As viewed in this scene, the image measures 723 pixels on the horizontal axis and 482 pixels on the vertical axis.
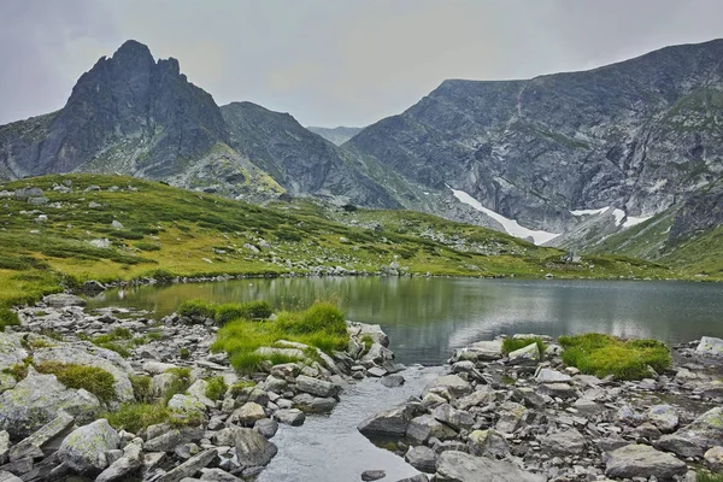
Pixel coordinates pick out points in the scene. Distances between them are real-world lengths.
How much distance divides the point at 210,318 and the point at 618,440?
98.5 feet

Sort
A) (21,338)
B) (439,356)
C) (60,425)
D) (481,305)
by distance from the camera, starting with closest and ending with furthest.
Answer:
(60,425)
(21,338)
(439,356)
(481,305)

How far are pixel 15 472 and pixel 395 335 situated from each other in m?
29.0

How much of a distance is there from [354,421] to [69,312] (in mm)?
29318

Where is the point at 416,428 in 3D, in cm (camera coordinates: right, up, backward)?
(191, -652, -1595)

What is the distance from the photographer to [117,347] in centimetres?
2344

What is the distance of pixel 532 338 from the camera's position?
31.6 metres

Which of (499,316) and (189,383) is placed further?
(499,316)

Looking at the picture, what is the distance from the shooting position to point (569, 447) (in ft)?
46.8

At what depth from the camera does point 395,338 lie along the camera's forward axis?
3675cm

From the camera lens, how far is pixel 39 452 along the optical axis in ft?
39.2

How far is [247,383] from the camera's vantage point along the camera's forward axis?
19.2m

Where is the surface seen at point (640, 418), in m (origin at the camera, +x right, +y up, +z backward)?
(10.13, -6.45, -16.64)

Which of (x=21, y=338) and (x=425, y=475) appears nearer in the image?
(x=425, y=475)

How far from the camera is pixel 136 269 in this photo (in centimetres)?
7325

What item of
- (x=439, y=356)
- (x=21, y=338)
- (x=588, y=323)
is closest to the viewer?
(x=21, y=338)

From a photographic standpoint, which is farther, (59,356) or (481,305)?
(481,305)

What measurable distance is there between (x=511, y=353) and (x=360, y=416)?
45.4 feet

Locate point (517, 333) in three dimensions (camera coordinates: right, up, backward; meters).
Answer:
(14.10, -8.33, -41.41)

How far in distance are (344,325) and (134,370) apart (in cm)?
1286

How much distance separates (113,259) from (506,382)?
7067 cm

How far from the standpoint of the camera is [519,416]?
55.2 ft

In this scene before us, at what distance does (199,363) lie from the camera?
22516mm
